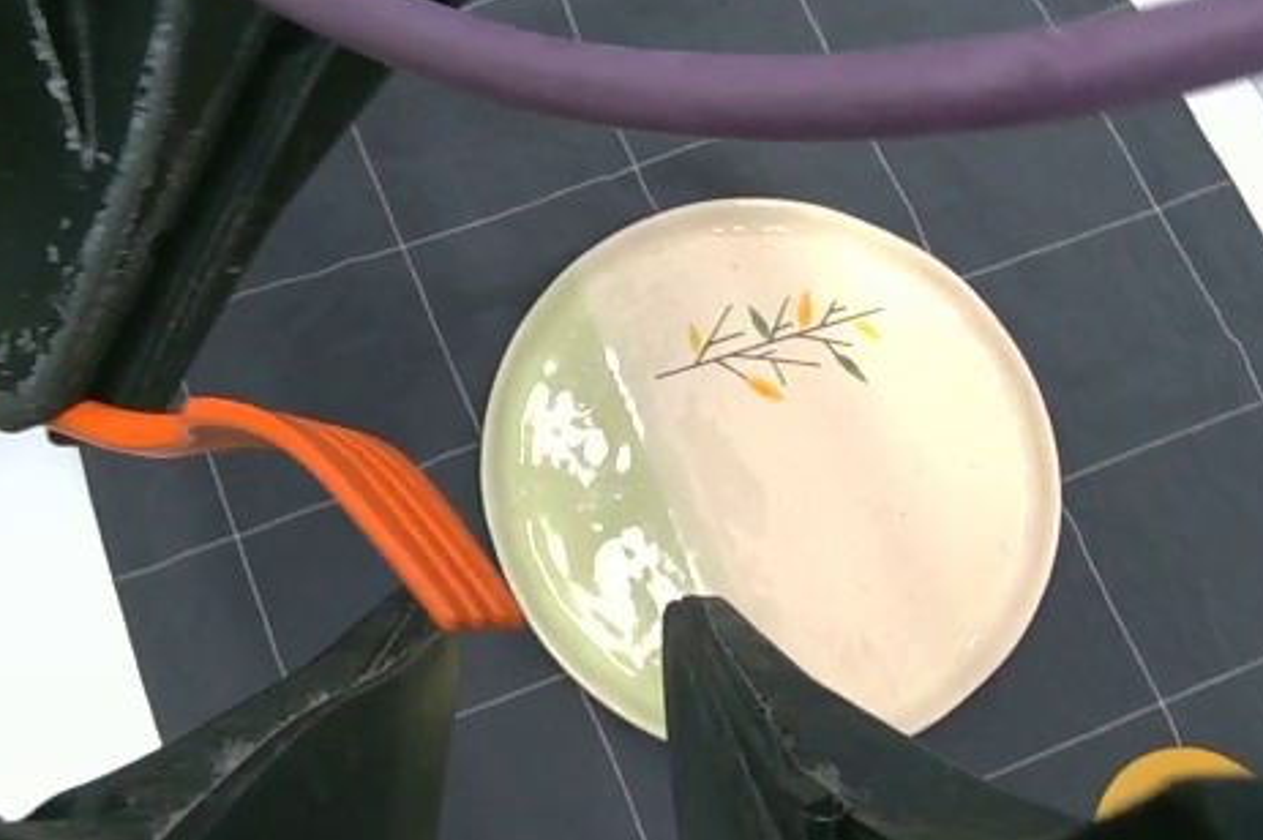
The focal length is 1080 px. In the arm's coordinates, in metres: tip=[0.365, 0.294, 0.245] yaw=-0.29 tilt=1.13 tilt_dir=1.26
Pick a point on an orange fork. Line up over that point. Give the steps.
Orange fork: pixel (396, 505)
Spot straight below the gripper: (527, 706)
Offset right in the image ~ -0.019 m
Offset up in the image ~ 0.009 m
Image right, in the arm's axes = (cos(yaw), sin(yaw)) = (cos(-0.29), sin(-0.29)) = (0.958, -0.286)
Image up, in the arm's axes = (-sin(yaw), cos(yaw)) = (0.286, 0.958)
Move = offset right * image right + offset up * image up = -0.019 * (0.958, -0.286) + 0.009 * (0.286, 0.958) = (-0.016, 0.014) m
New position = tip + move = (0.365, 0.294) + (-0.016, 0.014) = (0.349, 0.308) m
Distance to move = sqrt((-0.016)**2 + 0.014**2) = 0.021 m
Lined up before the move (within 0.02 m)? 0.021 >= 0.02, so no
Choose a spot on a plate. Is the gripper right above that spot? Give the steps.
Plate: pixel (759, 407)
Spot straight below the gripper: (527, 706)
Offset right in the image ~ 0.084 m
Offset up in the image ~ 0.110 m
Image right, in the arm's axes = (cos(yaw), sin(yaw)) = (cos(-0.29), sin(-0.29)) = (0.958, -0.286)
Image up, in the arm's axes = (-sin(yaw), cos(yaw)) = (0.286, 0.958)
Move = offset right * image right + offset up * image up = 0.084 * (0.958, -0.286) + 0.110 * (0.286, 0.958) = (0.112, 0.081) m
New position = tip + move = (0.365, 0.294) + (0.112, 0.081) = (0.477, 0.375) m
Distance to move = sqrt(0.112**2 + 0.081**2) = 0.138 m
Lined up (within 0.02 m)? 0.138 >= 0.02, so no
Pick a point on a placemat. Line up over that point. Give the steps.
Placemat: pixel (1250, 598)
Spot straight below the gripper: (527, 706)
Offset right in the image ~ 0.268 m
Offset up in the image ~ 0.041 m
Image right, in the arm's axes = (cos(yaw), sin(yaw)) = (cos(-0.29), sin(-0.29)) = (0.958, -0.286)
Image up, in the arm's axes = (-sin(yaw), cos(yaw)) = (0.286, 0.958)
Move = offset right * image right + offset up * image up = 0.268 * (0.958, -0.286) + 0.041 * (0.286, 0.958) = (0.268, -0.037) m
New position = tip + move = (0.365, 0.294) + (0.268, -0.037) = (0.633, 0.257) m
Distance to move = sqrt(0.268**2 + (-0.037)**2) = 0.271 m
Lined up before the move (within 0.02 m)? 0.271 >= 0.02, so no
